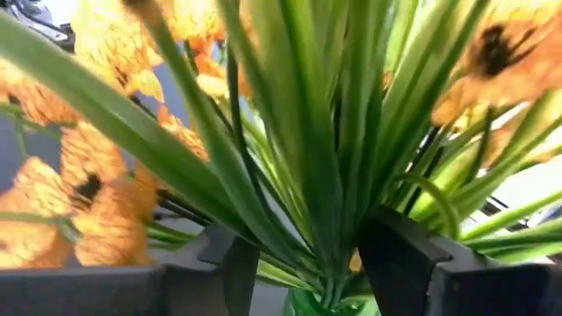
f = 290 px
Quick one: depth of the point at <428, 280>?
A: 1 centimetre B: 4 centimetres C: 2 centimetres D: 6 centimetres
D: 6 centimetres
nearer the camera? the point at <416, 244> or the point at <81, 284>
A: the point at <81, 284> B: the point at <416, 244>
A: the point at <81, 284>
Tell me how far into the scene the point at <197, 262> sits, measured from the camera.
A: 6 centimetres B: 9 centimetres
A: 6 centimetres
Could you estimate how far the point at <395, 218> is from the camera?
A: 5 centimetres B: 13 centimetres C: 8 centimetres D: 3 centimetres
C: 8 centimetres
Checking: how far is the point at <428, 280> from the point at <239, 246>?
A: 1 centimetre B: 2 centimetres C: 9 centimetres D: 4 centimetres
D: 4 centimetres
